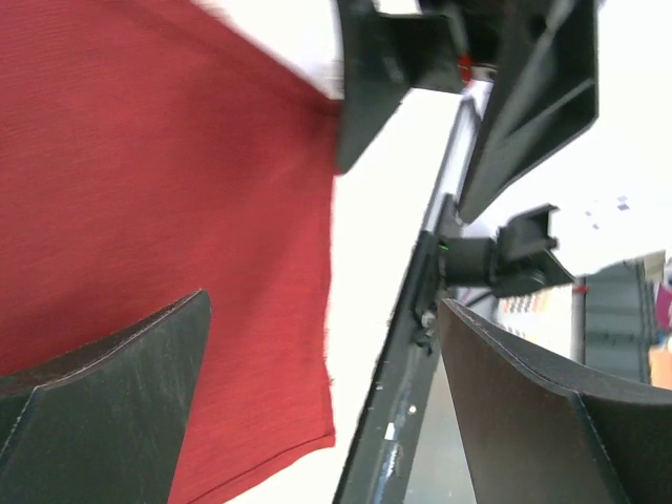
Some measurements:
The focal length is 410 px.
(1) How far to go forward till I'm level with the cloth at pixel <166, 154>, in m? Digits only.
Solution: 0.074
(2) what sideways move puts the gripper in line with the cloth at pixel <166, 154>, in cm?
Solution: left 7.2
